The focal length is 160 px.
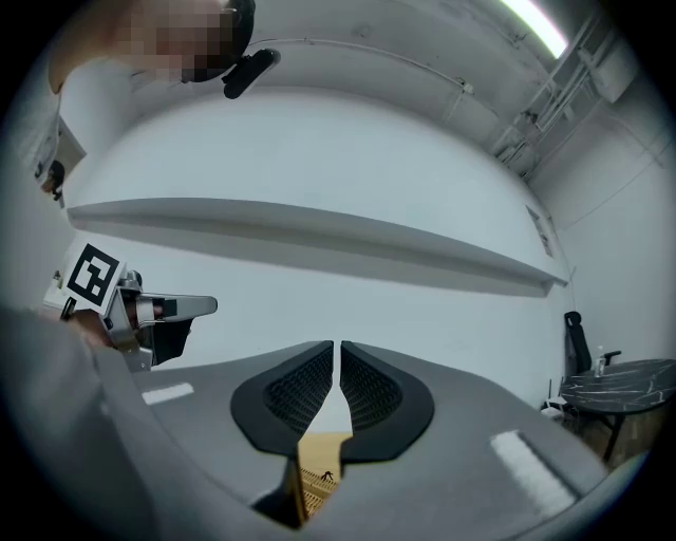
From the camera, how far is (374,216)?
0.518 m

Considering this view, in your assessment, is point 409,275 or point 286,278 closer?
point 286,278

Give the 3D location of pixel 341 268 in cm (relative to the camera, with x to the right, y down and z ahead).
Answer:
(0.7, 1.4, 61.9)

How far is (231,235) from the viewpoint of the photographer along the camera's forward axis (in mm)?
590

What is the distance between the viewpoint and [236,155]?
1.793ft

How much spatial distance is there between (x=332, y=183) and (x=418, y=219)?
0.350m

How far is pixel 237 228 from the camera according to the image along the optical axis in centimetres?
60.2

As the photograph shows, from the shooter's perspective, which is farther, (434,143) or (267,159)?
(434,143)

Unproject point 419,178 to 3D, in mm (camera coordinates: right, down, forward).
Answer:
(387, -422, 668)

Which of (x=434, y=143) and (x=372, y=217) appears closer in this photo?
(x=372, y=217)

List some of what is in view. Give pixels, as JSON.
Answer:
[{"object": "wicker lid", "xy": [318, 481]}]

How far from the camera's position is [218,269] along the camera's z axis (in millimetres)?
531

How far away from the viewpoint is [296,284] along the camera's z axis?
567 mm

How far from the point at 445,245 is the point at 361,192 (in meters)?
0.415

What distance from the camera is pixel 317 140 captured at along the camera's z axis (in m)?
0.655

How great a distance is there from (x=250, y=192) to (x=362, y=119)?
36.27 inches

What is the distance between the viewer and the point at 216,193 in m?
0.457

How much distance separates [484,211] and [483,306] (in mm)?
529
